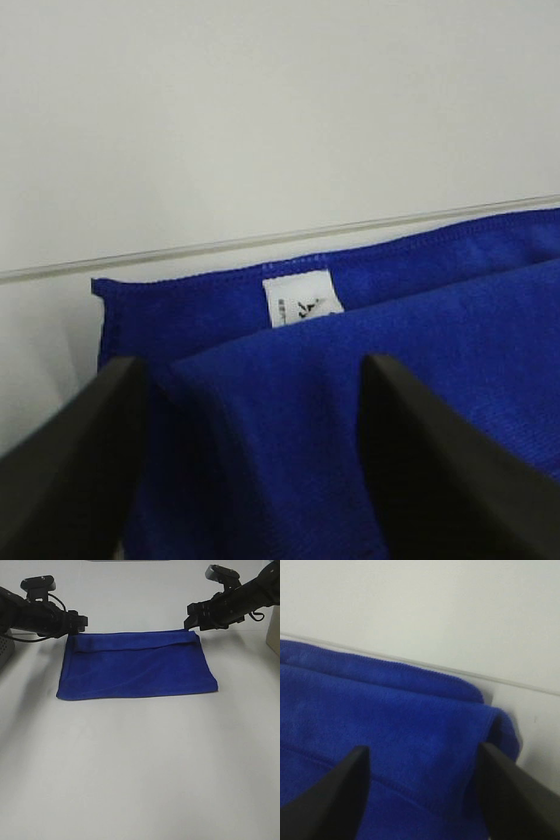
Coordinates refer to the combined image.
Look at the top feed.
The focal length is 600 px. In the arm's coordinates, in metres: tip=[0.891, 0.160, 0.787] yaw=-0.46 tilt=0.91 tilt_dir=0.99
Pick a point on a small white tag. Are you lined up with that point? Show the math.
Small white tag: pixel (298, 302)
Spot straight below the gripper: (211, 460)
Offset right in the picture ≈ 0.027 m
Offset up in the picture ≈ 0.053 m
Picture right, in the arm's axes = (cos(yaw), sin(yaw)) = (cos(-0.46), sin(-0.46)) = (0.896, -0.444)
Picture up, in the arm's axes = (-sin(yaw), cos(yaw)) = (0.444, 0.896)
Move = offset right × picture right + offset up × picture up = 0.027 × (0.896, -0.444) + 0.053 × (0.444, 0.896) = (0.048, 0.036) m
Goal = tip + move = (0.891, 0.160) + (0.048, 0.036) = (0.939, 0.196) m
Distance to move = √(0.048² + 0.036²) = 0.060 m
Lined up (within 0.02 m)? 0.060 ≥ 0.02, so no
